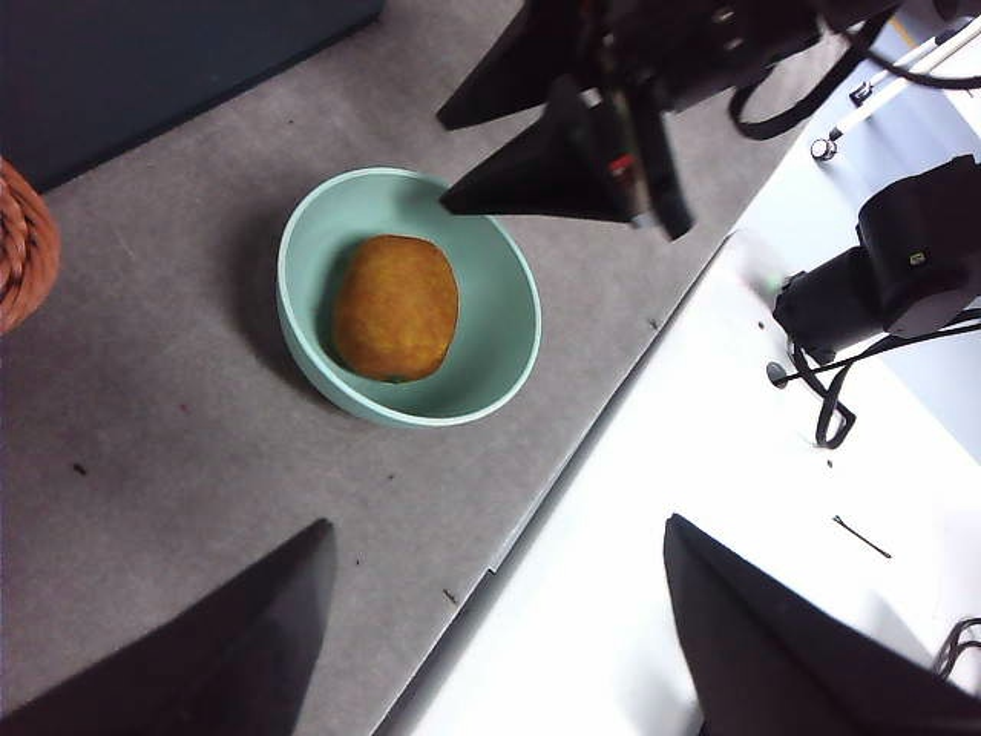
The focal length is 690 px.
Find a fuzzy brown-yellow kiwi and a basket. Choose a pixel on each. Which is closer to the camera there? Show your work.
Fuzzy brown-yellow kiwi: at (396, 305), depth ≈ 30.5 cm
Basket: at (28, 230), depth ≈ 22.2 cm
Comparison: 22.2 < 30.5
Answer: basket
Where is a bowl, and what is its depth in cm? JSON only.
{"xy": [362, 203], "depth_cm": 32.3}
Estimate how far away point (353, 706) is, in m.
0.280
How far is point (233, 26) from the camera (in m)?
0.357
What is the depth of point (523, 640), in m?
0.326
